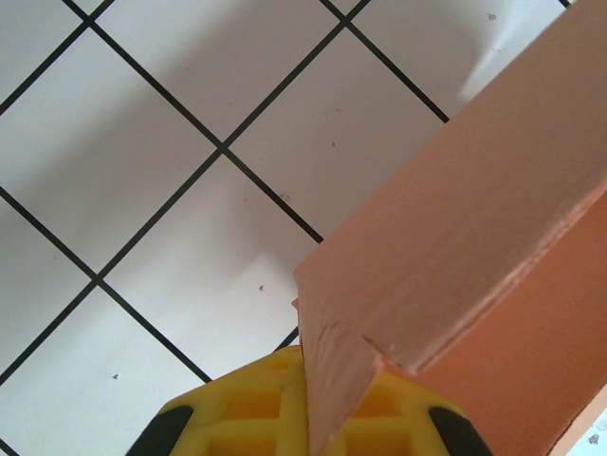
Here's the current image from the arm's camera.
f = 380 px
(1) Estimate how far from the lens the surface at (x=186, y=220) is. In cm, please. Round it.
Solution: Approximately 21 cm
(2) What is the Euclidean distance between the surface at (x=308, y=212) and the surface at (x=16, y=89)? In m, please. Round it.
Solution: Approximately 0.17 m
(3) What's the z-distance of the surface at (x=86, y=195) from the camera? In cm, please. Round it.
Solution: Approximately 20 cm
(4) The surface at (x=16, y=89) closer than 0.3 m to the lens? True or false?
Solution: True
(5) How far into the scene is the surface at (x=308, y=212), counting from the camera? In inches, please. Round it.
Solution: Approximately 8 in
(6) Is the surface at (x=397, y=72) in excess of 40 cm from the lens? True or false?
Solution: False
